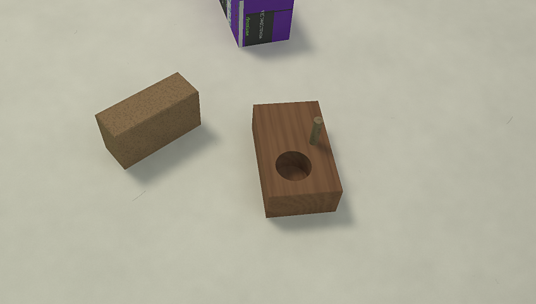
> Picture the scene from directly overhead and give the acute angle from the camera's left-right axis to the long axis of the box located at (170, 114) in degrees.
42°
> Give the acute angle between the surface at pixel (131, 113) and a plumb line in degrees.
90°
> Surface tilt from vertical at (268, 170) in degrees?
88°
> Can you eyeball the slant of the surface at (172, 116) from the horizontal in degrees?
90°
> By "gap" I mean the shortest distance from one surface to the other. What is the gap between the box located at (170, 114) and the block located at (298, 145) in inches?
1.5in
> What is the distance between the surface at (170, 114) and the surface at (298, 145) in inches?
3.5in
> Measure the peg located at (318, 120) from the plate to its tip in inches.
0.9in
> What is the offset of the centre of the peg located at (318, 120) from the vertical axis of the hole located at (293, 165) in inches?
1.0in
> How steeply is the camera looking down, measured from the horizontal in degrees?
53°
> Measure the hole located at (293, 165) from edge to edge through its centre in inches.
0.9in
